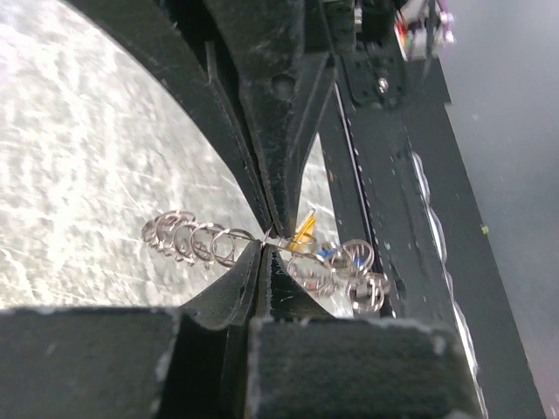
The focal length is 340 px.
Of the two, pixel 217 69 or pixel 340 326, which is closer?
pixel 340 326

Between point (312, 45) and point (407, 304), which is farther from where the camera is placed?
point (407, 304)

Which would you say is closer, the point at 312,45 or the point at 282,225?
the point at 312,45

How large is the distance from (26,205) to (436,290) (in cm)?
46.5

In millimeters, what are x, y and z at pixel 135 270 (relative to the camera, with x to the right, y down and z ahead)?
(-155, 63, 369)

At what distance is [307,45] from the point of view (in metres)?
0.121

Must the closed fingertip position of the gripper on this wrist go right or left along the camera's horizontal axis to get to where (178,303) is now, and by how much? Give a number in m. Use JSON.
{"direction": "left", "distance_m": 0.099}

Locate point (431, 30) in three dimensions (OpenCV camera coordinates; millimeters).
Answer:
(189, -223, 418)

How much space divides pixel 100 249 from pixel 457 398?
1.341ft

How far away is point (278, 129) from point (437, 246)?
307 millimetres

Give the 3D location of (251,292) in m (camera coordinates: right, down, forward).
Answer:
(-0.007, 0.022, 0.091)

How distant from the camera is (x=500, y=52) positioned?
16.09 inches

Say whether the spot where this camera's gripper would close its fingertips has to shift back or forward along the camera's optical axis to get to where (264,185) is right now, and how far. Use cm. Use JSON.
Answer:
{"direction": "back", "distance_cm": 1.8}

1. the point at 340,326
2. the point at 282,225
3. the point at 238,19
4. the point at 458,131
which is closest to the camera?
the point at 340,326

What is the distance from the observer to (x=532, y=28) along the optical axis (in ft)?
1.362

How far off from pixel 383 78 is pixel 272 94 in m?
0.351

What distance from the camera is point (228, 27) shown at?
7.8 centimetres

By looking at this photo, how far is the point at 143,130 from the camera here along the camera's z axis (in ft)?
1.343

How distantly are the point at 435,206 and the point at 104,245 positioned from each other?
36.6cm

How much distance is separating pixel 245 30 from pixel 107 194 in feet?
1.203

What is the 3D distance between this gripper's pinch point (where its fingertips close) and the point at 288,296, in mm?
61

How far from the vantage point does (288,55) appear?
8.5 cm

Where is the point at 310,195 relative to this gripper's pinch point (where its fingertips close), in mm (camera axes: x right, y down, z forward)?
(42, -35, 231)

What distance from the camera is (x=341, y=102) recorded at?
1.340 ft

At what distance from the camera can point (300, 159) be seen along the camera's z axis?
15.1cm

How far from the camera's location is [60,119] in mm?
419

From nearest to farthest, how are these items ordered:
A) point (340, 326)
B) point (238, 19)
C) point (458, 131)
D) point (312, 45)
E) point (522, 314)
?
point (340, 326) → point (238, 19) → point (312, 45) → point (522, 314) → point (458, 131)
